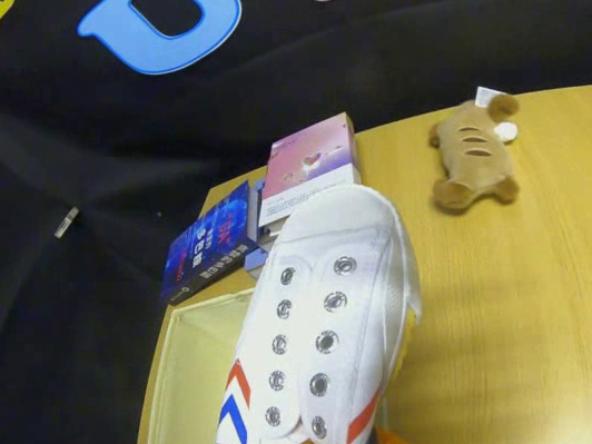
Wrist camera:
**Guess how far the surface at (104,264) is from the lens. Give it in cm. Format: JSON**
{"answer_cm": 103.7}

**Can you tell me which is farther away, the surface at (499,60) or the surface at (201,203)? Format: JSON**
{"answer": "surface at (201,203)"}

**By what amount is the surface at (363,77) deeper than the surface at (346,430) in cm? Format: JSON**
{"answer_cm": 60.3}

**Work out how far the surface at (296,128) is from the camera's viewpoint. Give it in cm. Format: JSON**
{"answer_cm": 84.6}

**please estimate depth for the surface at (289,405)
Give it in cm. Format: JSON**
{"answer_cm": 12.5}

